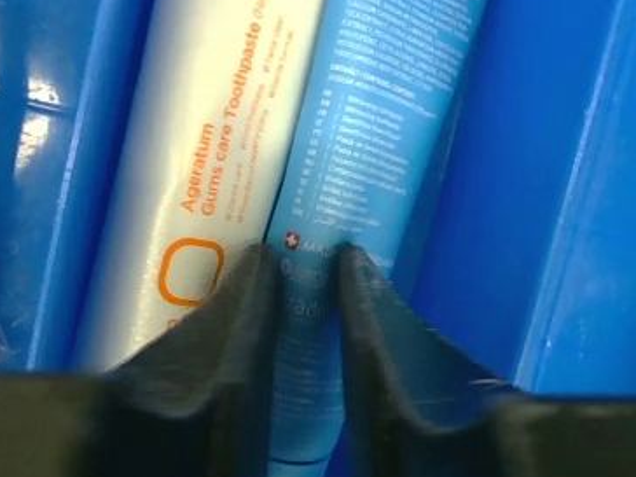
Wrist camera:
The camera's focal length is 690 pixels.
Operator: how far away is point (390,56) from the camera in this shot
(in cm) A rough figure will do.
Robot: 15 centimeters
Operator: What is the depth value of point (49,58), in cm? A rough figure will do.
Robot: 15 centimeters
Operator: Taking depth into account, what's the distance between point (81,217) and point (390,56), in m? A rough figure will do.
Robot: 0.07 meters
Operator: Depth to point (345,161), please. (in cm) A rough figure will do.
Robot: 15 centimeters
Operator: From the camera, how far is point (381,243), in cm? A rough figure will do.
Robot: 15 centimeters
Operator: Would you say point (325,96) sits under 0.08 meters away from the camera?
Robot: nope
